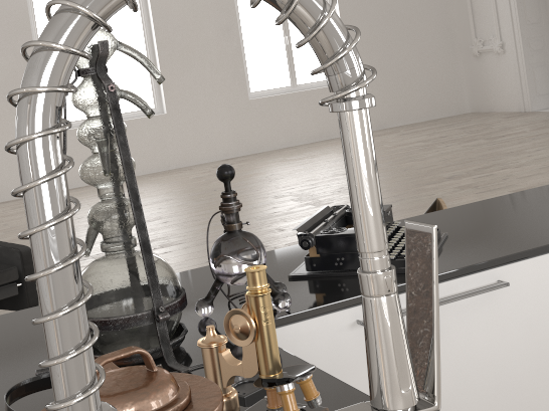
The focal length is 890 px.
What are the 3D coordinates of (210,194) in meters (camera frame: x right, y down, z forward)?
(-0.71, -0.12, 9.94)

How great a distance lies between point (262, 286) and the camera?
98 cm

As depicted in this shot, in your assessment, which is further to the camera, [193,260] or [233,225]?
[193,260]

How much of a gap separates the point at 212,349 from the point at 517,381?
4.12ft

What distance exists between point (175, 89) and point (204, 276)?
10.9m

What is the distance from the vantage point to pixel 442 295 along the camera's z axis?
2.00m

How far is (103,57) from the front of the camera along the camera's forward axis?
159 cm

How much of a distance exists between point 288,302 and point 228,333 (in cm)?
85

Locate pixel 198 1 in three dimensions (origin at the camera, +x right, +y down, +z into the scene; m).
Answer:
(-1.12, -3.03, 12.98)

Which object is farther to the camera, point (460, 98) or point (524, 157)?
point (460, 98)

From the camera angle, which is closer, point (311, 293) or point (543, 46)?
point (311, 293)

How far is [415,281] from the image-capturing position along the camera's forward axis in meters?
0.47

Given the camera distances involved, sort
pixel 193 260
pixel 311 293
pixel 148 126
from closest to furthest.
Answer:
1. pixel 311 293
2. pixel 193 260
3. pixel 148 126

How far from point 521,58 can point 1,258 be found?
10.7m

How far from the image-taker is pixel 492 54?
47.3 feet

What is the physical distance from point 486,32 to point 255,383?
46.6ft

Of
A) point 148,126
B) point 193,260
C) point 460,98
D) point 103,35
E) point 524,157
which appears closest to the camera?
point 103,35

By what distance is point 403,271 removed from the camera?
6.65ft

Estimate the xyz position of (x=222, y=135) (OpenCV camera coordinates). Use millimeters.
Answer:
(-777, -1053, 13342)

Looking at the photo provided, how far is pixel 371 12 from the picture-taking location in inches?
562

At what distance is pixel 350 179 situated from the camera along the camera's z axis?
44 centimetres

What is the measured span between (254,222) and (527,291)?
19.1 ft

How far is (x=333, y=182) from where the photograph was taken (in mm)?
9563
